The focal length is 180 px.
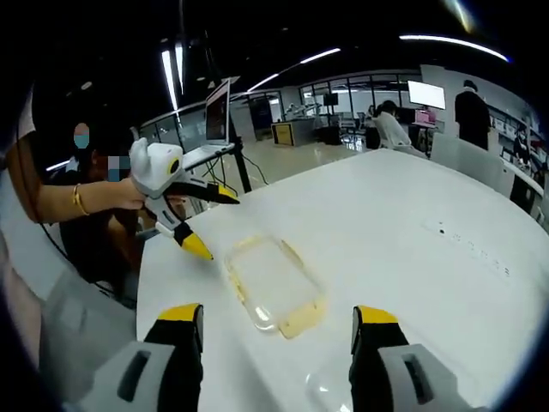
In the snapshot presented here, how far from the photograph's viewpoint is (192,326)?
0.247 feet

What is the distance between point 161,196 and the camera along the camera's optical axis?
0.789ft

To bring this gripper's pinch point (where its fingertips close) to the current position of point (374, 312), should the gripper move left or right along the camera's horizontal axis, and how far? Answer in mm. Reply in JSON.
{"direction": "right", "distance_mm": 48}

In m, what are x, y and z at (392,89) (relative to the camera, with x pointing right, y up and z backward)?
(3.315, 3.764, -3.312)

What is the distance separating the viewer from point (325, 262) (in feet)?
0.92

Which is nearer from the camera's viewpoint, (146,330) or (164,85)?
(146,330)

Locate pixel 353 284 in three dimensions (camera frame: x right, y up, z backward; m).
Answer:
(0.111, -0.091, -0.232)

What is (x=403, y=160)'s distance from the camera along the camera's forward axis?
25.85 inches

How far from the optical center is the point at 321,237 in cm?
33.3

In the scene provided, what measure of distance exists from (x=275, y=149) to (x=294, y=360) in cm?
489.6

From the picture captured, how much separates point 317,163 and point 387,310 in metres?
3.21

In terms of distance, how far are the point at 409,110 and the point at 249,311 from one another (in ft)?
17.94

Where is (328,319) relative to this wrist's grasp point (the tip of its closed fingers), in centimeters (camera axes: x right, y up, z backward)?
(5.5, -6.9, -7.0)

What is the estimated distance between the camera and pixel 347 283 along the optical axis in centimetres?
23.6

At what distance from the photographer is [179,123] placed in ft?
14.71

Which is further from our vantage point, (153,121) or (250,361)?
(153,121)

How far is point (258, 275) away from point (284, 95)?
636.4 centimetres

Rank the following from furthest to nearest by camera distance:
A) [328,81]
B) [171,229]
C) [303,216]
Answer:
[328,81]
[303,216]
[171,229]

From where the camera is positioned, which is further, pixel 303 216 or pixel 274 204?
pixel 274 204

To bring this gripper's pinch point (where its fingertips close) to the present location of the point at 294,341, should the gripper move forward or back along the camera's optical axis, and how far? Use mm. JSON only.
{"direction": "forward", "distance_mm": 54}

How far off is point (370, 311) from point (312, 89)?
664.3 centimetres

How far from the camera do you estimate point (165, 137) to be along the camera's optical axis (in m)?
4.53

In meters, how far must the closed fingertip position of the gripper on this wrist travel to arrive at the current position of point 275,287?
0.14

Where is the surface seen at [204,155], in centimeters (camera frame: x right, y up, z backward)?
(-24.6, 22.5, -55.7)

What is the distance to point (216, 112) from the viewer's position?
0.58m

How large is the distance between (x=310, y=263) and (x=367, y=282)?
0.10 metres

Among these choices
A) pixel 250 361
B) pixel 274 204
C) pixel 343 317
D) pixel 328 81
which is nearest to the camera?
pixel 250 361
